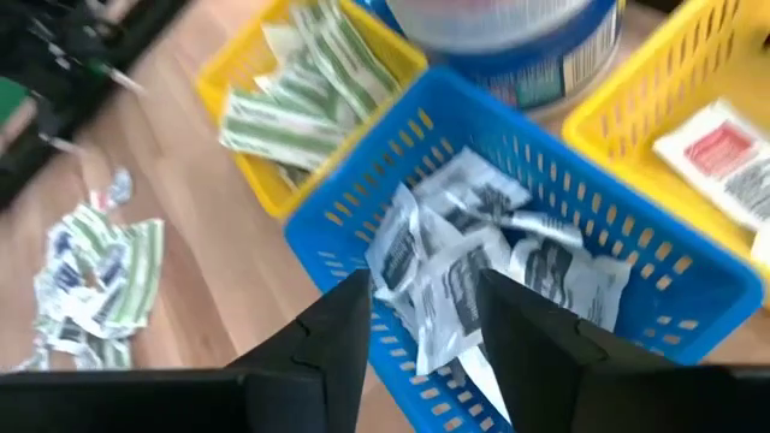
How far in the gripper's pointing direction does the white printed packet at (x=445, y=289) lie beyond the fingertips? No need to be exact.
5 cm
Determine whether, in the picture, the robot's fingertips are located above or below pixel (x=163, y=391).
Above
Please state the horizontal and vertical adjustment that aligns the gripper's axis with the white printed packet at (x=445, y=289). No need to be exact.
Right: 1 cm, down: 3 cm
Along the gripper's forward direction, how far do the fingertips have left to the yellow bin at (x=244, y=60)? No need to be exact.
21 cm
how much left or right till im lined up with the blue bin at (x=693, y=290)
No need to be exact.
Right: 9 cm
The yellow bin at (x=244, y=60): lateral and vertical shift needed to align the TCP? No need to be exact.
Left: 12 cm, up: 6 cm
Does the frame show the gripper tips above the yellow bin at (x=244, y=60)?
No
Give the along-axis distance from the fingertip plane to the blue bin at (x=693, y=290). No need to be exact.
2 cm
